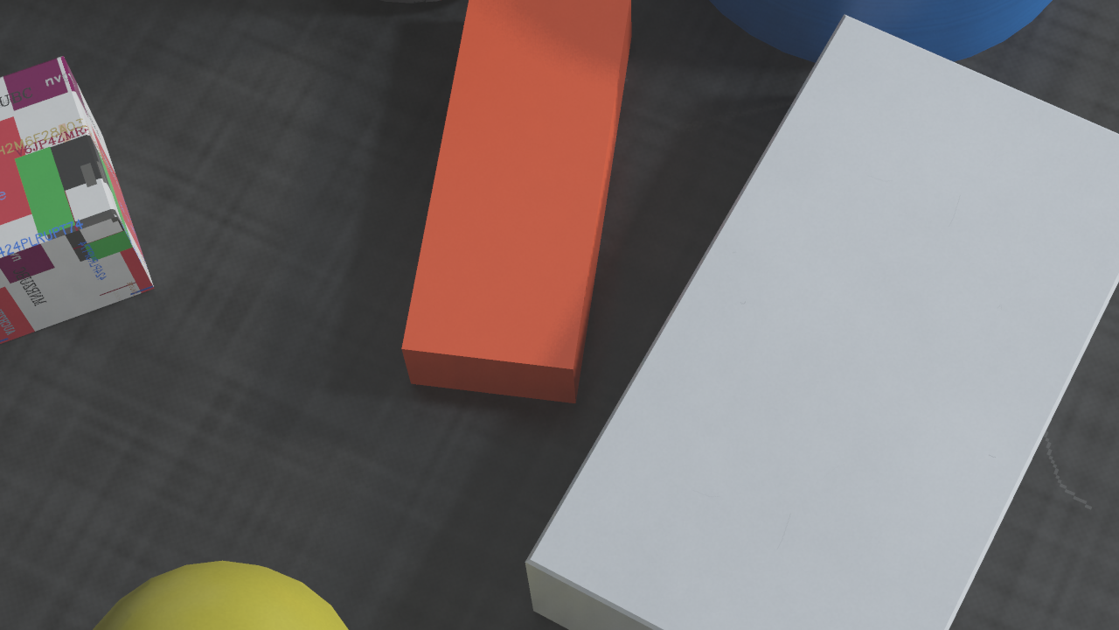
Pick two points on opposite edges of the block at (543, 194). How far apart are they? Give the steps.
True size ≈ 4.1 cm
Opposite edges: (434, 178), (605, 204)
Size in pixels = √((605 - 434)² + (204 - 178)²) = 173 px
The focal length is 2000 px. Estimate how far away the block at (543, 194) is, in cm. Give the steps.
Distance = focal length × true size / size in pixels = 2000 × 4.1 / 173 = 47.4 cm
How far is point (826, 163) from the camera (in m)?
0.453
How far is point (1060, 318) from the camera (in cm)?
43.5
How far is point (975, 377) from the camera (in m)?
0.430
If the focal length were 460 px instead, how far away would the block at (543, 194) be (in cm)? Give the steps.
Distance = focal length × true size / size in pixels = 460 × 4.1 / 173 = 10.9 cm
